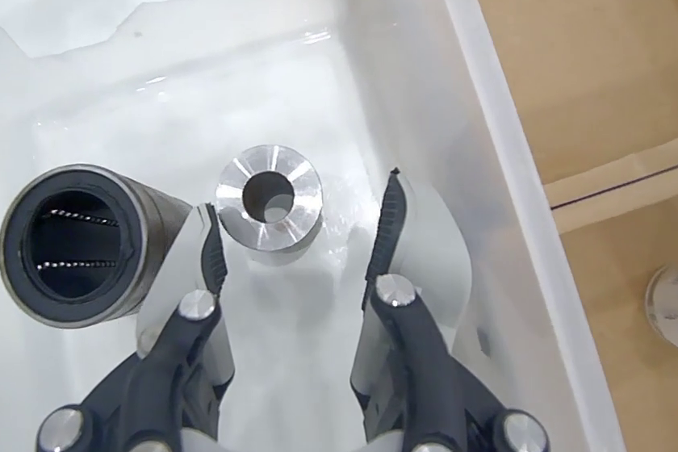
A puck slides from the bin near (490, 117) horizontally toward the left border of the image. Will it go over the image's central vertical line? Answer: yes
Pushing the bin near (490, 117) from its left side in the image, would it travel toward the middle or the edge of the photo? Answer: the edge
